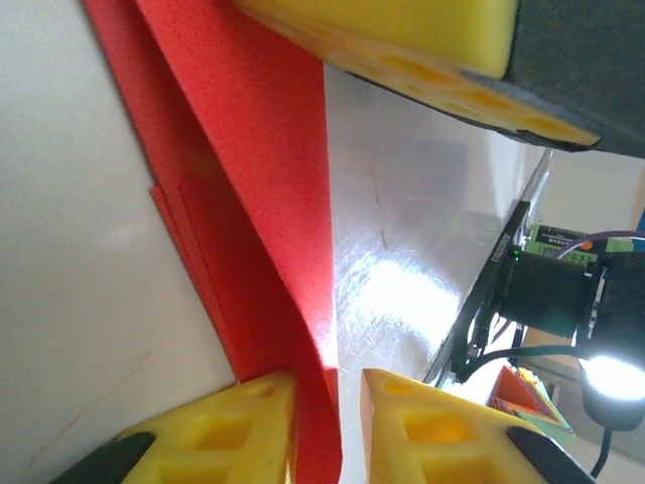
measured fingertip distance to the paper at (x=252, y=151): 58 mm
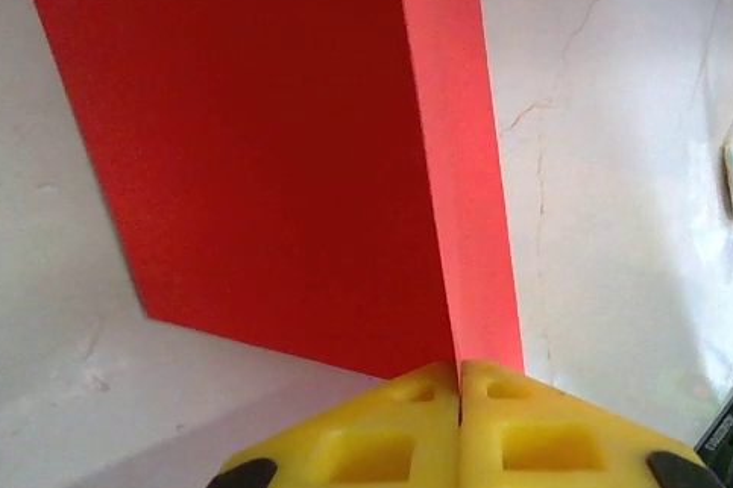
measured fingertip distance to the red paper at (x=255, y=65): 58 mm
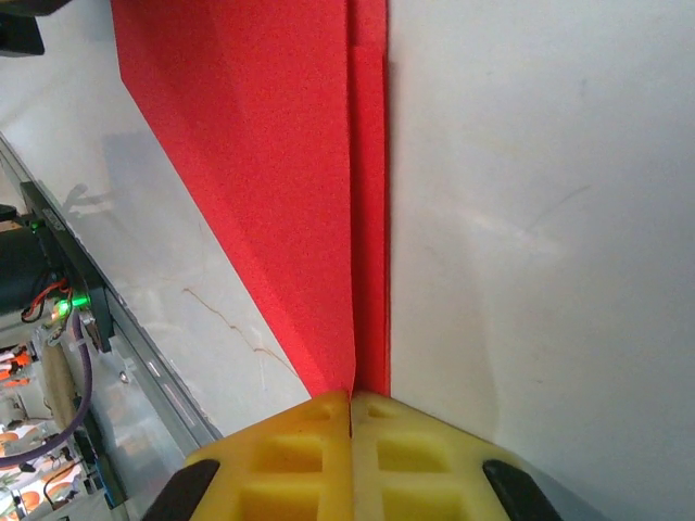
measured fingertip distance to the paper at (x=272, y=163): 56 mm
